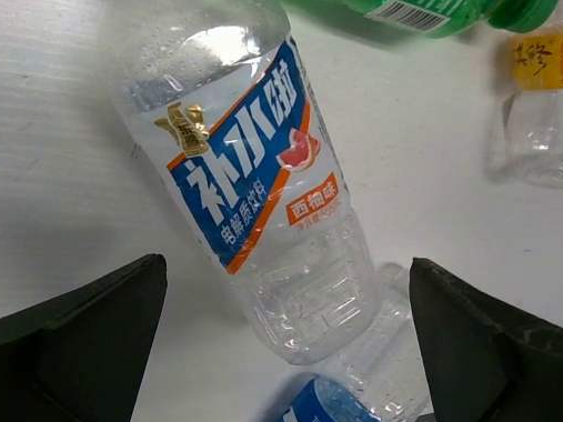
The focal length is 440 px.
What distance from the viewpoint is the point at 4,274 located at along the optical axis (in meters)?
0.192

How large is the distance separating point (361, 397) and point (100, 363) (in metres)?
0.262

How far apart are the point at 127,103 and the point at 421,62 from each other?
0.165 m

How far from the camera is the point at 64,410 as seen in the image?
90mm

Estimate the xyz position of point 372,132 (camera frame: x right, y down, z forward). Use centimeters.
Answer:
(5.1, -4.3, 24.0)

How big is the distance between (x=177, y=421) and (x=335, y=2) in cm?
24.7

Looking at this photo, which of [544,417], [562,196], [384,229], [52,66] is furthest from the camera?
[562,196]

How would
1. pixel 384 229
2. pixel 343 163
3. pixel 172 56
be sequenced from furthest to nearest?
pixel 384 229, pixel 343 163, pixel 172 56

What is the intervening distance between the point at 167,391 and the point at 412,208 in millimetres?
183

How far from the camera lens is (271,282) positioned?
17.3 centimetres

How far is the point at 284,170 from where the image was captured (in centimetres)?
15.1

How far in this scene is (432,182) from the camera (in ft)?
0.889

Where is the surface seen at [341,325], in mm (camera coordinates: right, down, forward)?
(27, 52, 197)

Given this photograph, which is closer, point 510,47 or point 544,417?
point 544,417

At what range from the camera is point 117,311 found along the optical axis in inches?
4.48

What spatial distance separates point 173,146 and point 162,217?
0.078 metres

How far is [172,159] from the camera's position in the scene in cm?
14.3

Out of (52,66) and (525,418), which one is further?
(52,66)

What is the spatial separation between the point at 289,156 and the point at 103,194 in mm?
94

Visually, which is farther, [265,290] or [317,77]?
[317,77]

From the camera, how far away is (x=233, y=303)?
24.5 centimetres

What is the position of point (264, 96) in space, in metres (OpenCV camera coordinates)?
(-0.005, -0.036, 0.139)

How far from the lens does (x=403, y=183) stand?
0.860 feet
